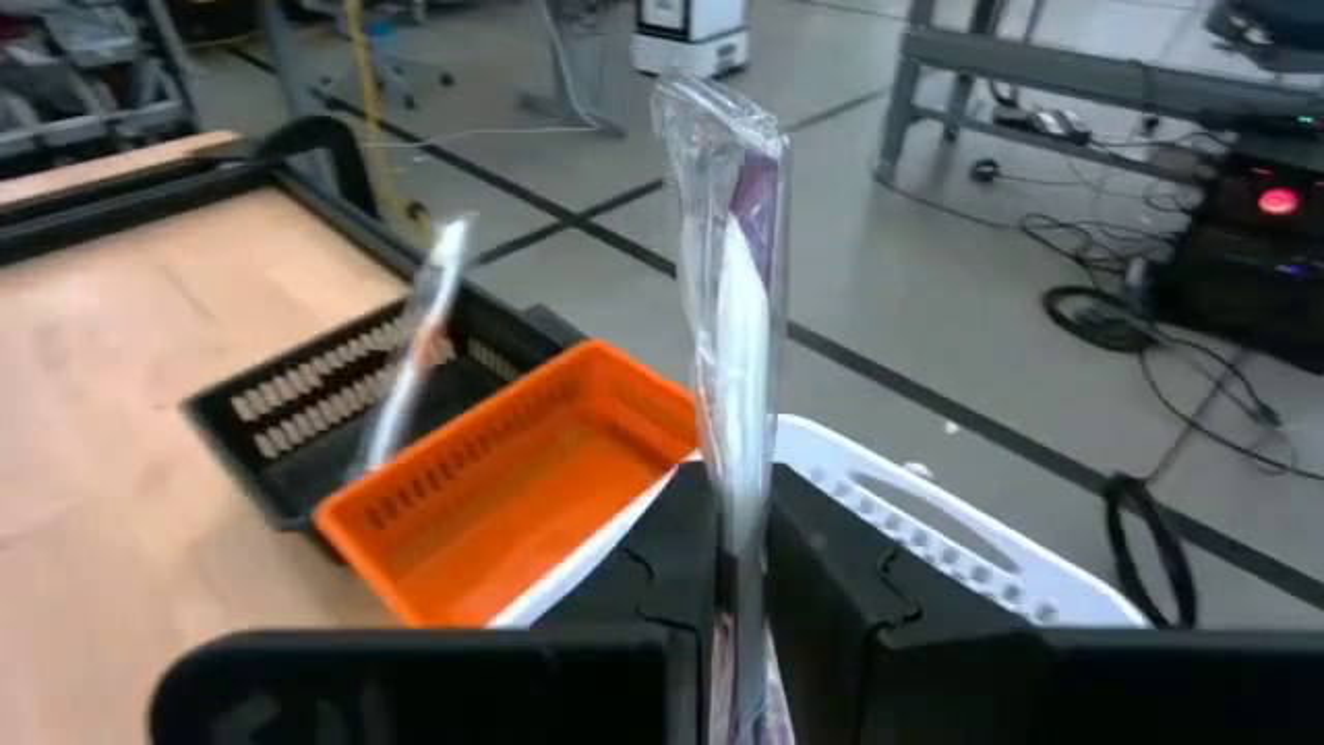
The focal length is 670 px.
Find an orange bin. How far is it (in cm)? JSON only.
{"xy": [458, 524], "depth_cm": 31.4}
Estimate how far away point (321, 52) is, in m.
3.63
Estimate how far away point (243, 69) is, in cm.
355.1
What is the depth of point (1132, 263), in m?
1.99
